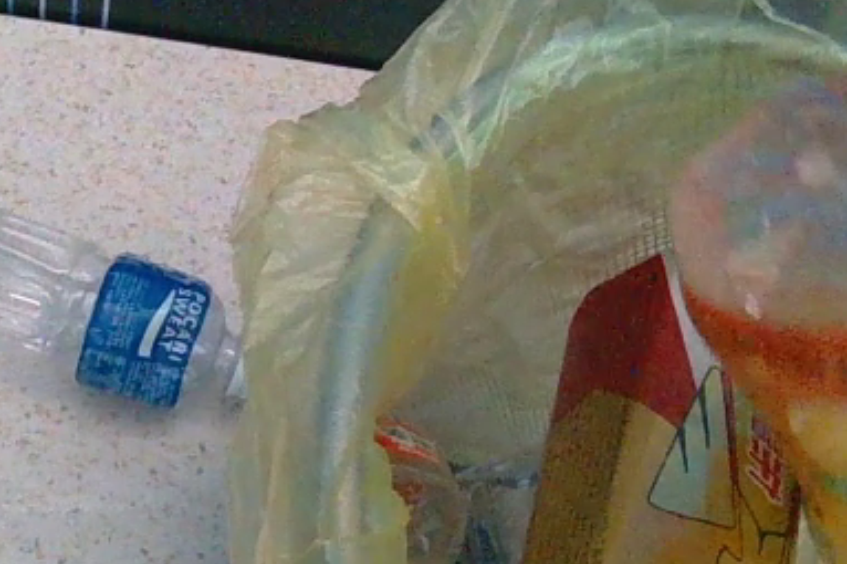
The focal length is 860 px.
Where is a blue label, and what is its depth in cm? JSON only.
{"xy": [147, 321], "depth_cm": 37.6}
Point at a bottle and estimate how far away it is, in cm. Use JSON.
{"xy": [657, 554], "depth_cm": 20.4}
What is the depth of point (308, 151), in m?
0.154
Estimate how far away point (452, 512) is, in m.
0.270
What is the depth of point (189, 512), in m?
0.402
